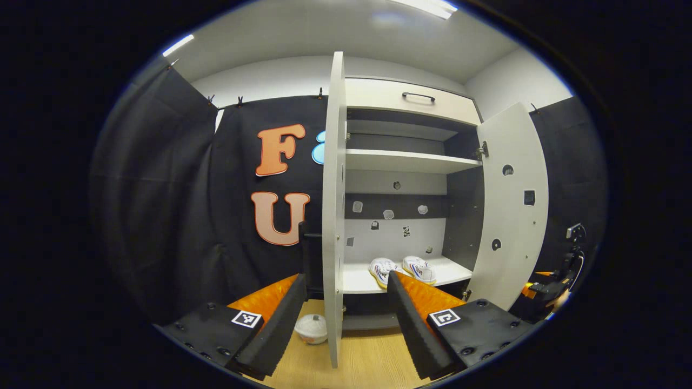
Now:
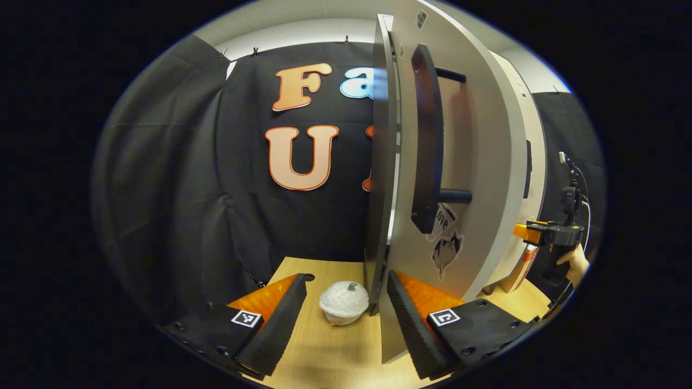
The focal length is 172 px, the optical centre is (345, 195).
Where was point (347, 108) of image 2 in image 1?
[317, 176]
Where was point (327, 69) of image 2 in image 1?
[301, 132]
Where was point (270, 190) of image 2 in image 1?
[257, 242]
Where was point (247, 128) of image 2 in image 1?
[236, 187]
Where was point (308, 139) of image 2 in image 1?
[286, 204]
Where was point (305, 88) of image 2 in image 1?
[282, 154]
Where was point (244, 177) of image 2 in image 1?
[235, 229]
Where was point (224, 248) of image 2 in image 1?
[219, 285]
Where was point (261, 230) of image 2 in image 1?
[250, 273]
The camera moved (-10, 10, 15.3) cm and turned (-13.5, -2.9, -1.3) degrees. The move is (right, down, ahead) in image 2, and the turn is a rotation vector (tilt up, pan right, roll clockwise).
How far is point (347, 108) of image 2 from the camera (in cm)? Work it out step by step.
Same point in image 1: (317, 176)
Lens distortion: too large to triangulate
Estimated depth ≈ 63.2 cm
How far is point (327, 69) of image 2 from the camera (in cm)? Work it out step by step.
Same point in image 1: (301, 132)
Lens distortion: too large to triangulate
Estimated depth ≈ 59.9 cm
